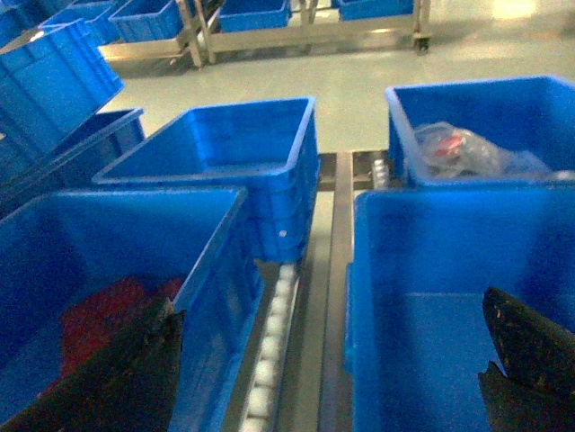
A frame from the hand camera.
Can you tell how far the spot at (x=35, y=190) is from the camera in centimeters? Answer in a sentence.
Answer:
The spot at (x=35, y=190) sits about 61.8 cm away.
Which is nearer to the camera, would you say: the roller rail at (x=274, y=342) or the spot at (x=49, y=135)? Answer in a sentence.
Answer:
The roller rail at (x=274, y=342) is closer.
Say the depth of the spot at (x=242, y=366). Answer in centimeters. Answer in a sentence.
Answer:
It's roughly 46.1 cm from the lens.
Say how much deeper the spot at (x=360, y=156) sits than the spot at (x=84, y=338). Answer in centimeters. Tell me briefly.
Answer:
About 43.2 cm.
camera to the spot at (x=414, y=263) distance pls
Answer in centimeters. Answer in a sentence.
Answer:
The depth is 46.1 cm.
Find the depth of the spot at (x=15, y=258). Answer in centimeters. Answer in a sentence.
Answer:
I'd say 49.3 cm.
